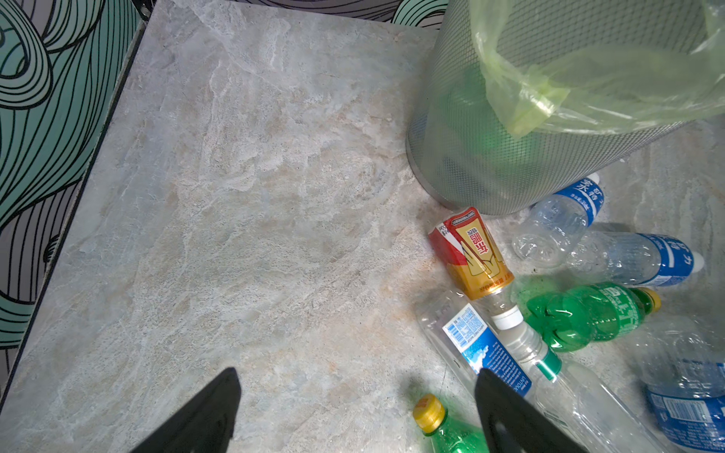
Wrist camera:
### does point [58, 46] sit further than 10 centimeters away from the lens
Yes.

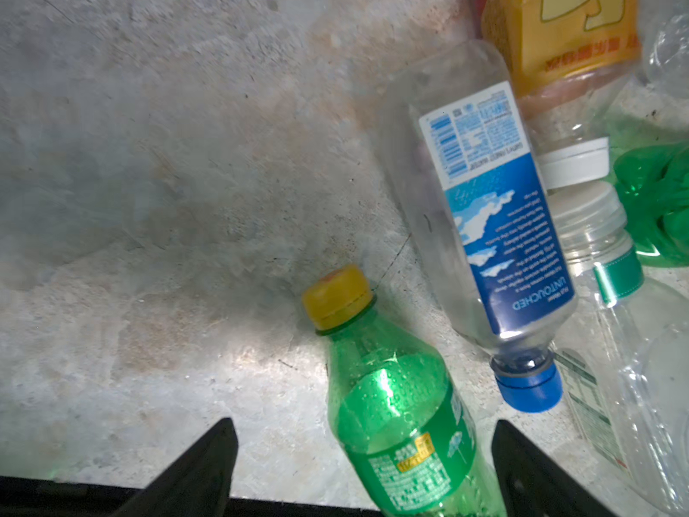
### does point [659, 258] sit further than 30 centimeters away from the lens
No.

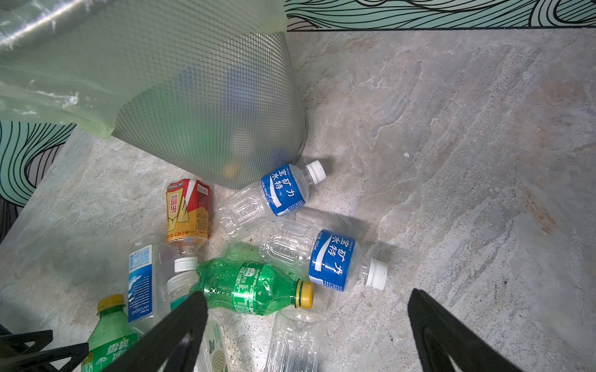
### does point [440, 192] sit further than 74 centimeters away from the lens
No.

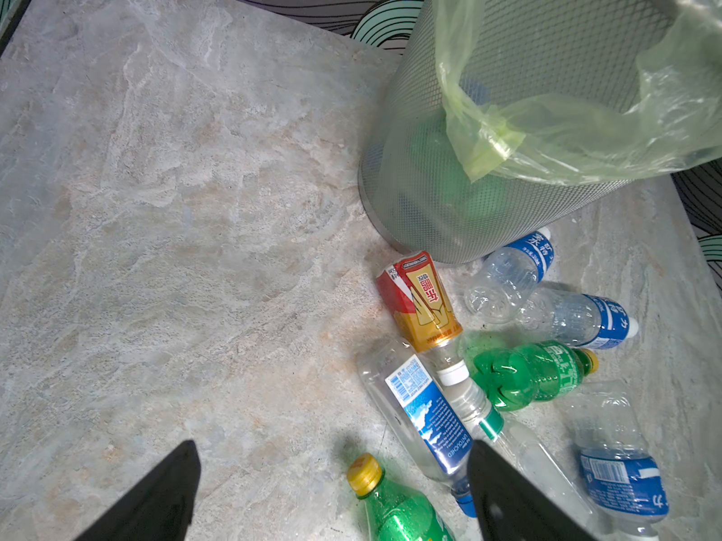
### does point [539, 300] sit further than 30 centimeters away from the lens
Yes.

